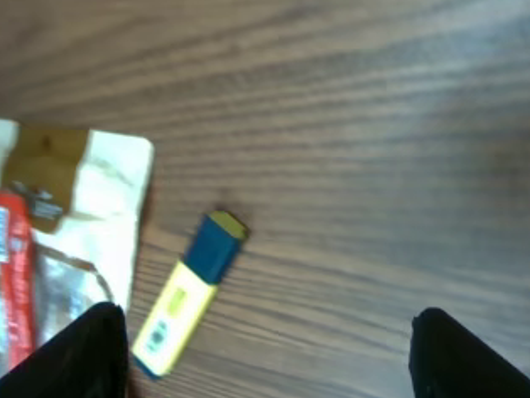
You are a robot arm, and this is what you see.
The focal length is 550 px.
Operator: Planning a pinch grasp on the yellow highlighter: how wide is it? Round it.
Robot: 3 centimeters.
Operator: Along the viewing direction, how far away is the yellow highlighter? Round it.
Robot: 30 centimeters.
